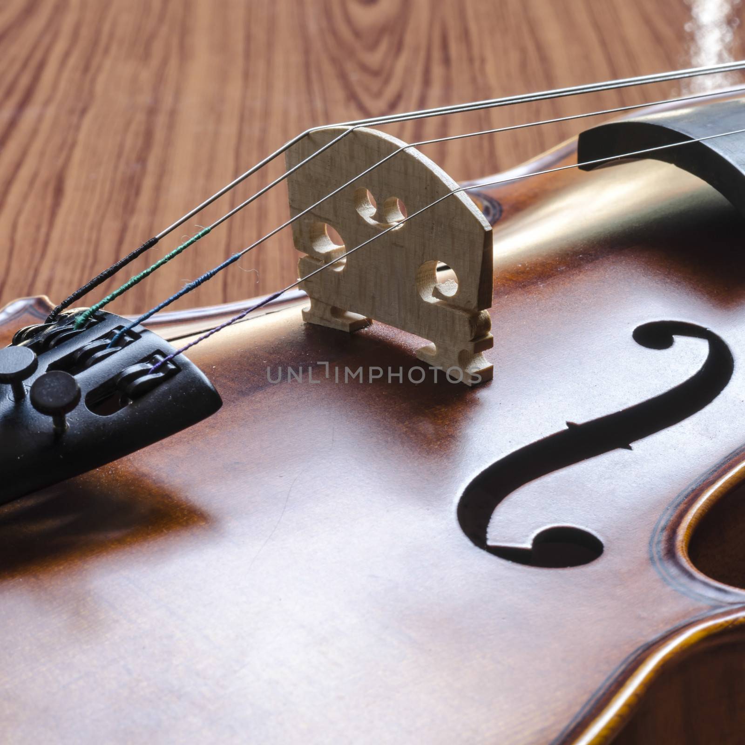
distance from camera to the f-hole at [592, 446] = 238 millimeters
the f-hole at [592, 446] → the fine tuner screw at [55, 397] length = 86 millimeters
